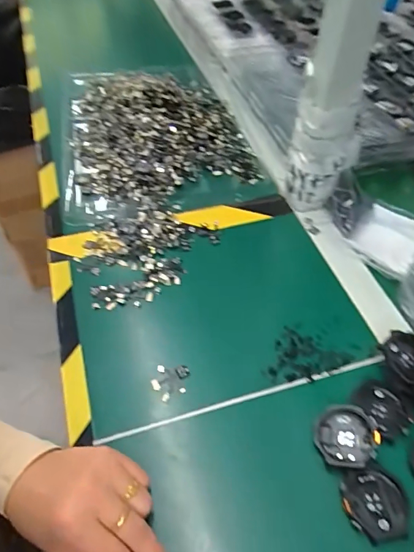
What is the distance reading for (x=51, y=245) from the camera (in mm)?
496

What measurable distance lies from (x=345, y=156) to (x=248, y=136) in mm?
218

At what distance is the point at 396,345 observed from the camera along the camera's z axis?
39.4cm

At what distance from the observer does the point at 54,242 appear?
0.496 metres

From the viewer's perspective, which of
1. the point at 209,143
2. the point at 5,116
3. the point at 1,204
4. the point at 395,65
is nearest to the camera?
the point at 209,143

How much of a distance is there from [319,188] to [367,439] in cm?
29.1

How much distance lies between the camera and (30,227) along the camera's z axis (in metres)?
1.283

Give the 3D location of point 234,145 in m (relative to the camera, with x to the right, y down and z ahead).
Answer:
(0.040, -0.191, 0.627)

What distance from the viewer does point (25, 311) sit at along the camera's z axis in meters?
1.405

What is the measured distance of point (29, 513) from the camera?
0.287m

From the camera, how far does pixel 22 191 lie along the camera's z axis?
1190mm

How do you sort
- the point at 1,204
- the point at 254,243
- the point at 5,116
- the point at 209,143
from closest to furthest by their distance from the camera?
the point at 254,243 < the point at 209,143 < the point at 5,116 < the point at 1,204

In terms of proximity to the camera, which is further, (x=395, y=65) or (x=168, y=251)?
(x=395, y=65)

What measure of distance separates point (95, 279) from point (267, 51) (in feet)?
1.796

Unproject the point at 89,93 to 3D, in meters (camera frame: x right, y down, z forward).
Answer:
(-0.195, -0.302, 0.711)

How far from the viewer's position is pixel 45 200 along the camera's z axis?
0.559 metres

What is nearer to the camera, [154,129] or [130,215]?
[130,215]

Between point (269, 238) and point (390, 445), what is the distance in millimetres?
255

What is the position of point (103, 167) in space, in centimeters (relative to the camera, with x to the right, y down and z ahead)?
(-14.1, -14.8, 58.2)

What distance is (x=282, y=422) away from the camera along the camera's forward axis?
1.471 ft

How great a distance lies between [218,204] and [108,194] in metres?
0.142

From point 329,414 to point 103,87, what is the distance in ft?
2.024

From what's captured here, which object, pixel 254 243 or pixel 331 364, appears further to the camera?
pixel 254 243
